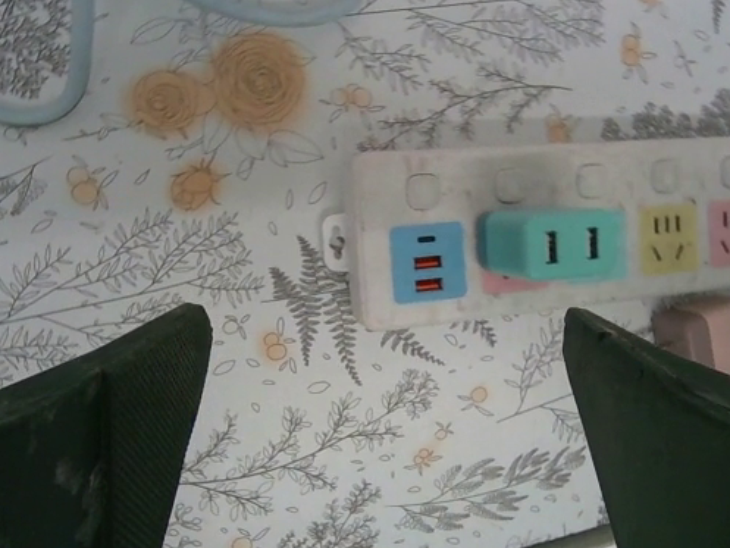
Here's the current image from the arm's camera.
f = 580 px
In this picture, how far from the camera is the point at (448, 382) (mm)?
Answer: 295 mm.
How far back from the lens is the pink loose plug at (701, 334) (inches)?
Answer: 11.6 in.
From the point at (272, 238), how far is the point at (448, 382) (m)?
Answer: 0.115 m.
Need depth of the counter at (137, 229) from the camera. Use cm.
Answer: 25.5 cm.
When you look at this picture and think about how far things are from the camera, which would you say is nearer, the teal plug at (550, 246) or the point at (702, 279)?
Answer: The teal plug at (550, 246).
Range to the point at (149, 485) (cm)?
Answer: 11.5 cm.
